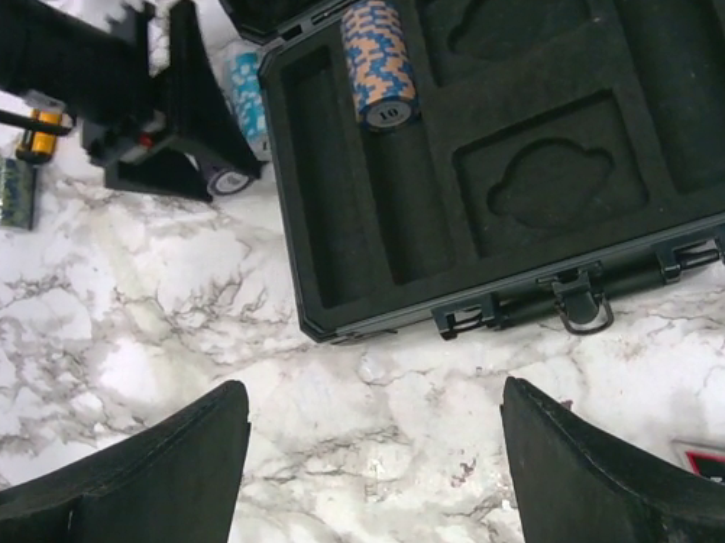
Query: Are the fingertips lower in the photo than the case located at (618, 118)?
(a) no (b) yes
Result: b
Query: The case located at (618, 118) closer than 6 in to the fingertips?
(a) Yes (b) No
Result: b
